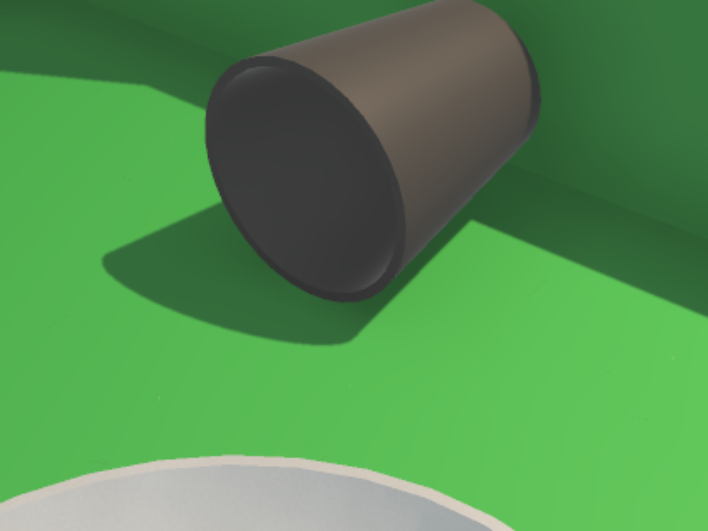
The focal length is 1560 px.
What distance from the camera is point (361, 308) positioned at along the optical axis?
0.443 meters

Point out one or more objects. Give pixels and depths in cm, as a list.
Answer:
- cup [322,167]: 47.3 cm

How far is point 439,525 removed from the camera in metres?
0.322

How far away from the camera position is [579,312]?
1.437ft

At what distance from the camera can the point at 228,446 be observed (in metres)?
0.397

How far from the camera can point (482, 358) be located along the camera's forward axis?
422mm

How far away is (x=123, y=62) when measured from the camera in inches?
22.67
